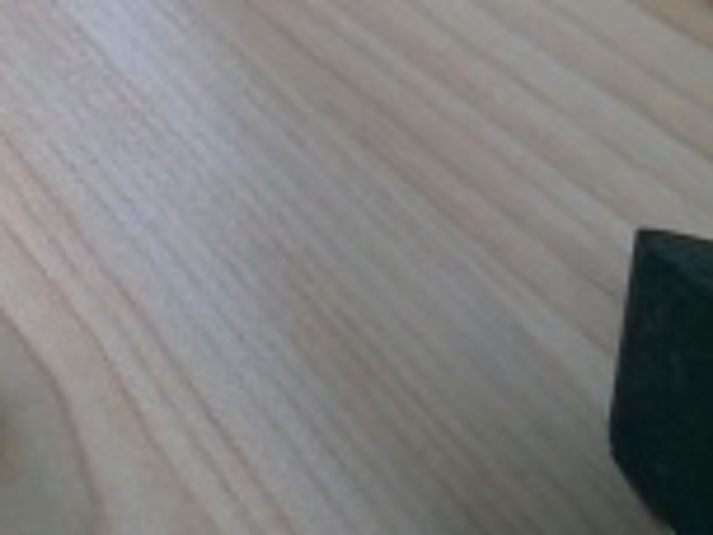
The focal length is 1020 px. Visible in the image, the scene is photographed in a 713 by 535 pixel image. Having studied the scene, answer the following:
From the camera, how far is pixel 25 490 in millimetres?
98

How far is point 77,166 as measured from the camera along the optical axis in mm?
116

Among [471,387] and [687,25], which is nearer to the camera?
[471,387]

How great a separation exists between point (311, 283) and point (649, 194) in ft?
0.137

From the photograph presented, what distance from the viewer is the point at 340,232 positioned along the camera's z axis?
0.383ft

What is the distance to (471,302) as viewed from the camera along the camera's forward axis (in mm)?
115

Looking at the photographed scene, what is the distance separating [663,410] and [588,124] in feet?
0.161

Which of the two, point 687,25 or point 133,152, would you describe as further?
point 687,25

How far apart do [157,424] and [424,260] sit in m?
0.035

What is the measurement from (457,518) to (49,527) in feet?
0.131

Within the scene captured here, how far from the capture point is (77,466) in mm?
100

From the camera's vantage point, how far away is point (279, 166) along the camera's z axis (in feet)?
0.393

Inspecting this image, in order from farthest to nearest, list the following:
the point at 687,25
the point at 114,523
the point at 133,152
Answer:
the point at 687,25
the point at 133,152
the point at 114,523

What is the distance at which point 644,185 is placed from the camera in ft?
0.413

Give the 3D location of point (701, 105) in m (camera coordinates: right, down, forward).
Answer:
(0.041, -0.020, 0.133)

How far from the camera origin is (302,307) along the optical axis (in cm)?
11.2

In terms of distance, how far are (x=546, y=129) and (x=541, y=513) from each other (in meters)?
0.047

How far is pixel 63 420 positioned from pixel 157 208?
1.06 inches

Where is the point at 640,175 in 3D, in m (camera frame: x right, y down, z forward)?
(0.032, -0.011, 0.126)

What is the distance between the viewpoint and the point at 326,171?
0.396 ft

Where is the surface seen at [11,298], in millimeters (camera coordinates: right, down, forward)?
(-38, 3, 107)

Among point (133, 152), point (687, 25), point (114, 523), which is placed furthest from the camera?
point (687, 25)
